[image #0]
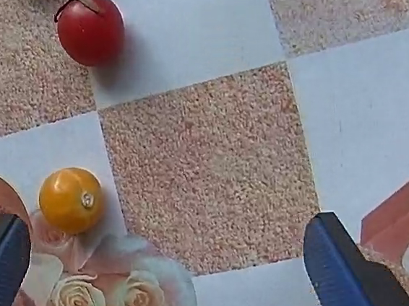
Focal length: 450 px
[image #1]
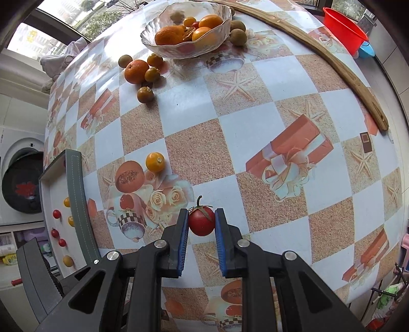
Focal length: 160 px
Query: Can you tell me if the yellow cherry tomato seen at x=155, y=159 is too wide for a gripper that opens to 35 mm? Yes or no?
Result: No.
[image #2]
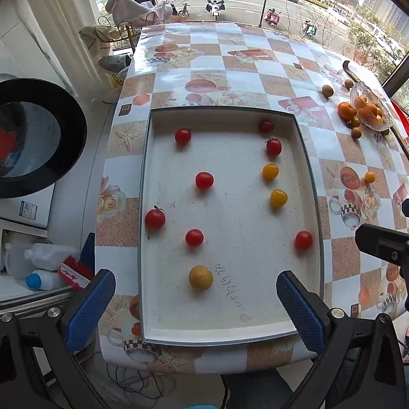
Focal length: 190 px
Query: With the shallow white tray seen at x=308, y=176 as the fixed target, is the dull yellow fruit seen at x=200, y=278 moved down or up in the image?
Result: Up.
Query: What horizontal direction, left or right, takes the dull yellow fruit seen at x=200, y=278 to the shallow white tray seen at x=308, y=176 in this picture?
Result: Right.
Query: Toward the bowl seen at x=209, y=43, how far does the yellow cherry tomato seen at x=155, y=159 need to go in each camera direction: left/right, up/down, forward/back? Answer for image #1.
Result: 58 mm to the right, 137 mm up, 26 mm back.
